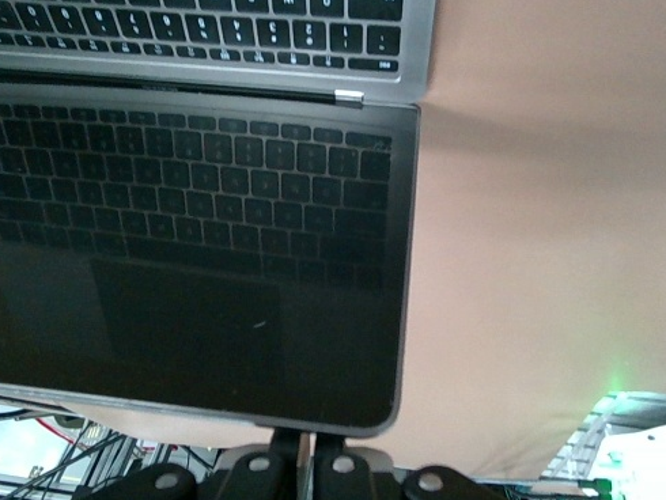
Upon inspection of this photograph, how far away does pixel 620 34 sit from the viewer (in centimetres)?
24.8

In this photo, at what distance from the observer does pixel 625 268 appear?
1.198 ft

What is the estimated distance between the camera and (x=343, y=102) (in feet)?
0.966

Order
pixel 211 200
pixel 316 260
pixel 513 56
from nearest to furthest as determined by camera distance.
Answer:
pixel 316 260 < pixel 211 200 < pixel 513 56

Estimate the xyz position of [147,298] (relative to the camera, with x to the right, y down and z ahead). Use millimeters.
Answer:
(-72, 19, 207)

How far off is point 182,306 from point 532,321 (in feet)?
1.036

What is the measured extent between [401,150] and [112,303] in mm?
152

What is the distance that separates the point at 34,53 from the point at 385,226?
23.1 cm

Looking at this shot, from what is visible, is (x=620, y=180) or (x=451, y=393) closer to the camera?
(x=620, y=180)

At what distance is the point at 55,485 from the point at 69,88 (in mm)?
1304

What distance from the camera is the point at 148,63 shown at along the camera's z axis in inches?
11.58

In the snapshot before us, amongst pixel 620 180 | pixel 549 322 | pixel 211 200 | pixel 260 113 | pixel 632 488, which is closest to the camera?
pixel 211 200

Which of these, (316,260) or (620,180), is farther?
(620,180)

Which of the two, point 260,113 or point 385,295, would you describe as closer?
point 385,295

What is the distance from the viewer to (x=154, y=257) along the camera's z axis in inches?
8.71

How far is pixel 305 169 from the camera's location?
0.258m

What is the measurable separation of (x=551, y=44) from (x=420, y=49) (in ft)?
0.215

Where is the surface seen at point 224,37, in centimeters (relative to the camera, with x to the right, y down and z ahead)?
(-5.7, -11.2, 27.5)

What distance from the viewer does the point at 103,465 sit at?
1.360m

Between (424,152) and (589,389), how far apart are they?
1.042ft

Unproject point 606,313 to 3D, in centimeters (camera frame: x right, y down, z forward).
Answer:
(21.6, 5.0, 40.5)

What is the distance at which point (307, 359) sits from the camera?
0.189 meters

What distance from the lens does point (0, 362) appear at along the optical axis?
0.188m
